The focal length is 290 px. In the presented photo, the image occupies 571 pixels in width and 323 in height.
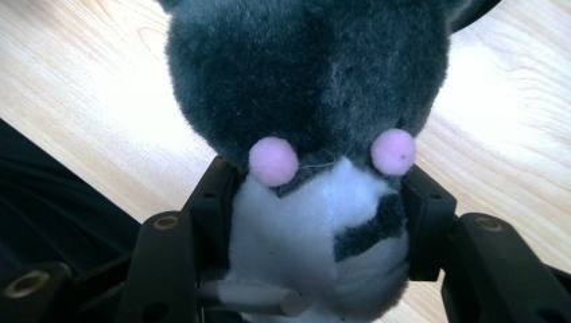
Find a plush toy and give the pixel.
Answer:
(303, 86)

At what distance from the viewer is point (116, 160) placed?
0.838 feet

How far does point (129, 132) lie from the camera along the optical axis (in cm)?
25.0

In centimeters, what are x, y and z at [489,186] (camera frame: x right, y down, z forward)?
(16.3, 2.0, 23.1)

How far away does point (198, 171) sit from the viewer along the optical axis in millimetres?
250

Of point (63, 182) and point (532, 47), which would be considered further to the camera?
point (63, 182)

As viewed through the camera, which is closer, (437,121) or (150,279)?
(150,279)

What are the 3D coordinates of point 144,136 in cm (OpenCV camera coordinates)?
(-12.0, -2.1, 25.0)

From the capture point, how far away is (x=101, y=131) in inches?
9.93

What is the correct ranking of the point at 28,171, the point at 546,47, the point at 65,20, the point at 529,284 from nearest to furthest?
the point at 529,284 → the point at 546,47 → the point at 65,20 → the point at 28,171

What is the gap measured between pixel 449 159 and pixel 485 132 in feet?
0.11

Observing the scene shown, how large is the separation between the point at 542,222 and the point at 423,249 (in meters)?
0.23

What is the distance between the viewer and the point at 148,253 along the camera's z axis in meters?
0.06

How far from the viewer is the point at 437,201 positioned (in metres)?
0.07

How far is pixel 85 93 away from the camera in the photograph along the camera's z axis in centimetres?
24.8

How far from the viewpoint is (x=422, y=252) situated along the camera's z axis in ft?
0.24

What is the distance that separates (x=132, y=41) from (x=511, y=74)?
0.30 m

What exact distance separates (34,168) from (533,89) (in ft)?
1.56
